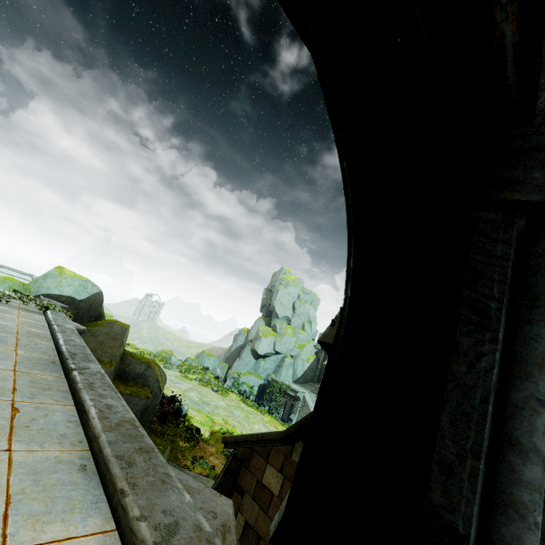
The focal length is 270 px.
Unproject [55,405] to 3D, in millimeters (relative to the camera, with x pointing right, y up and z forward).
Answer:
(-3265, -2008, 4105)

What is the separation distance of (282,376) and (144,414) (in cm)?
2405

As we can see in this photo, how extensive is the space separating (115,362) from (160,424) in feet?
17.8

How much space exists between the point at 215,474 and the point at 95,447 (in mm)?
14960

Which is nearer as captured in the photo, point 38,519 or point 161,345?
point 38,519

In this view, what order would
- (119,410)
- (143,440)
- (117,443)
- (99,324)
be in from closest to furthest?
(117,443) < (143,440) < (119,410) < (99,324)

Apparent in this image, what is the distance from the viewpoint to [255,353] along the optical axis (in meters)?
38.3

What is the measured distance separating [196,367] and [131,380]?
859 inches

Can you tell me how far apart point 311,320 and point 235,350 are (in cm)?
1329

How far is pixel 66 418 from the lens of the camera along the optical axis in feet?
12.7

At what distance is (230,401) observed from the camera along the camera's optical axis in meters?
27.8

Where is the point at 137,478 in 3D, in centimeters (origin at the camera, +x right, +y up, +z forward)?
(-138, -210, 278)

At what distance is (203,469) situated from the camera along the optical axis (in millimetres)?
15289

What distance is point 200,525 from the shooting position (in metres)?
2.45

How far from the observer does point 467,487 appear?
1.80 ft

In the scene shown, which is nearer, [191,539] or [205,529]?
[191,539]

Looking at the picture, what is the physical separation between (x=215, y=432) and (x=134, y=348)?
2019cm

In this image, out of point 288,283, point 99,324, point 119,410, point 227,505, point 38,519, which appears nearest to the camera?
point 38,519

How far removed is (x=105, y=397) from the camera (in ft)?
14.6

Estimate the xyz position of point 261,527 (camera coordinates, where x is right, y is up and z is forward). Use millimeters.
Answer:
(-255, -5649, 6035)

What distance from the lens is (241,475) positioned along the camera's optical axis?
22.7 ft

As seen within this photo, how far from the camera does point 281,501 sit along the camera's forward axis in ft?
19.6

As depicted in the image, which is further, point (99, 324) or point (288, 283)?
point (288, 283)
